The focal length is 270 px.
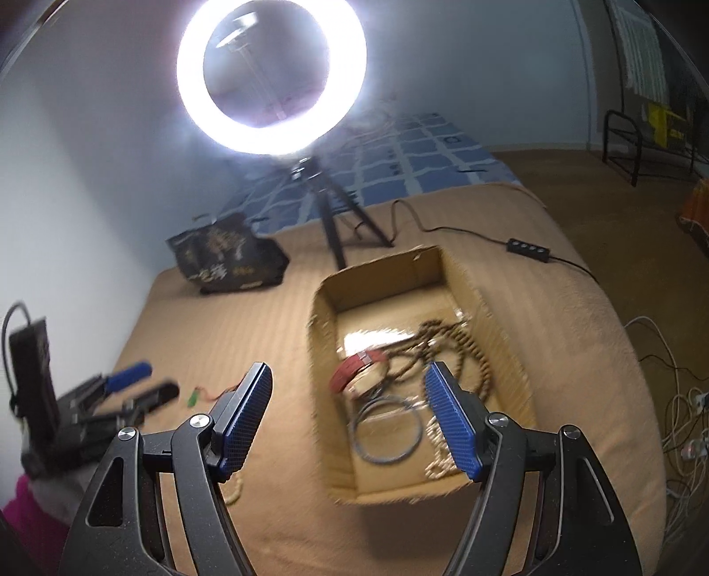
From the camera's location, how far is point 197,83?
243 mm

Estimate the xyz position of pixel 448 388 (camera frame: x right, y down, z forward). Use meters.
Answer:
(0.038, 0.036, 0.096)

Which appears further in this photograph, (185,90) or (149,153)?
(149,153)

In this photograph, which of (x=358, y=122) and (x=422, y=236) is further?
(x=358, y=122)

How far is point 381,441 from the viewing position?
0.777ft

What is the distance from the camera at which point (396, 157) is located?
0.785 metres

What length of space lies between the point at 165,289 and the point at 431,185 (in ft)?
2.418

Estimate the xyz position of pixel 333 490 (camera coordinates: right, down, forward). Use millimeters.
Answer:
(-12, 153, 173)

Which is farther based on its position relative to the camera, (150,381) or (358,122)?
(358,122)

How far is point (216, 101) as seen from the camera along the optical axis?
269 millimetres

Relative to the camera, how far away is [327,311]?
0.346m

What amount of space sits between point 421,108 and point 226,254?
1392 millimetres

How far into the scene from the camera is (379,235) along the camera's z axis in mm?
443

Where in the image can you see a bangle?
(385,430)

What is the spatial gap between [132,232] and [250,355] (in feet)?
1.940

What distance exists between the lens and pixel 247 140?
0.311 metres

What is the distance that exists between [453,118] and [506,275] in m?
1.407

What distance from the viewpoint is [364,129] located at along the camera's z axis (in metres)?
0.954
